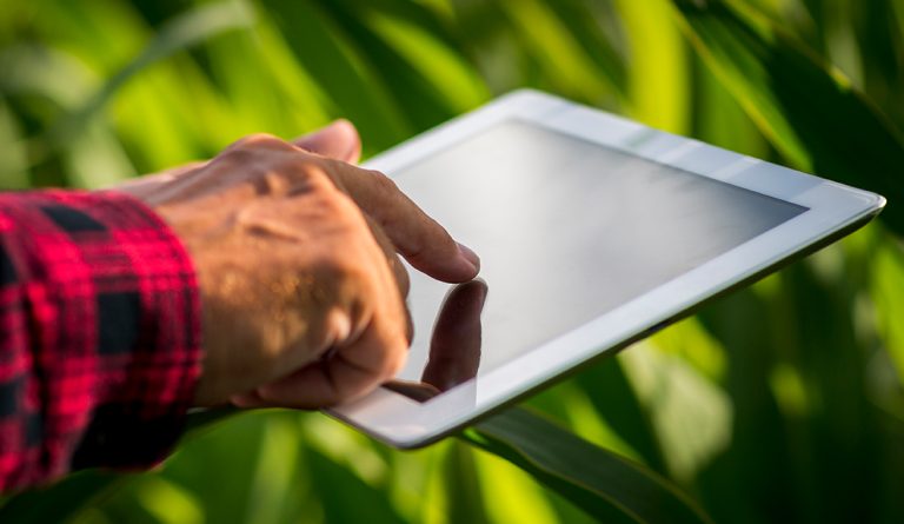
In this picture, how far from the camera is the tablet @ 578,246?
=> approximately 28.8 inches
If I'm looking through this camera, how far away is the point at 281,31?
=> approximately 37.1 inches
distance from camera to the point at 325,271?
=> approximately 24.6 inches
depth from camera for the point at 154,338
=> approximately 23.4 inches
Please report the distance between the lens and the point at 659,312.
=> approximately 25.8 inches
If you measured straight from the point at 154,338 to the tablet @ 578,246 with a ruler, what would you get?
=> approximately 7.9 inches
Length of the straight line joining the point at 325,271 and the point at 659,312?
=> approximately 4.7 inches
